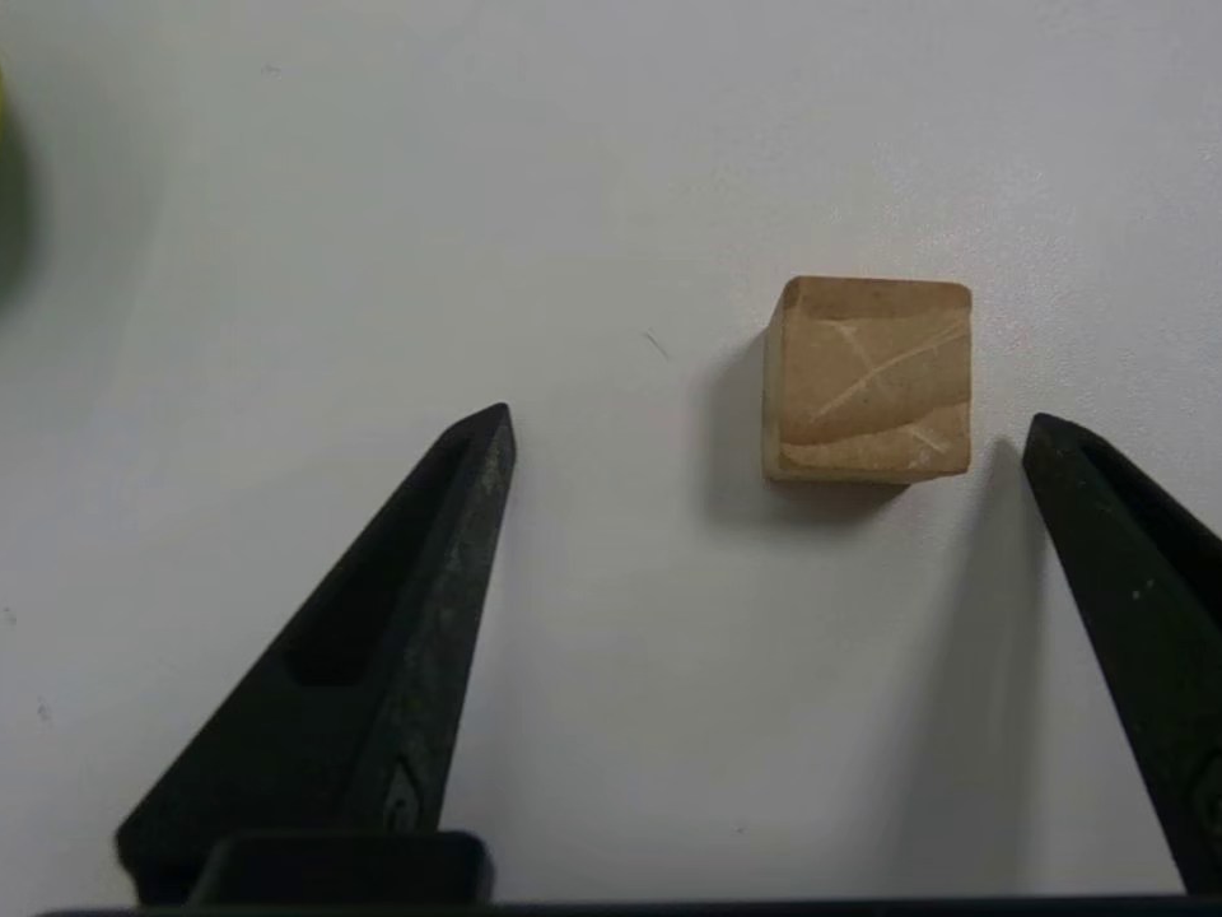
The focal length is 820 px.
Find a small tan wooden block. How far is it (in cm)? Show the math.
Location: (864, 412)
Opposite edges: (865, 480), (869, 279)
Size in the image = sqrt((869 - 865)^2 + (480 - 279)^2) = 201 px
True size: about 2.6 cm
Distance from the camera = focal length * true size / size in the image = 820 * 2.6 / 201 = 10.6 cm
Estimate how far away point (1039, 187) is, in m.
0.135
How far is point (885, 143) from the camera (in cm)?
13.5
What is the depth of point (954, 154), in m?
0.135
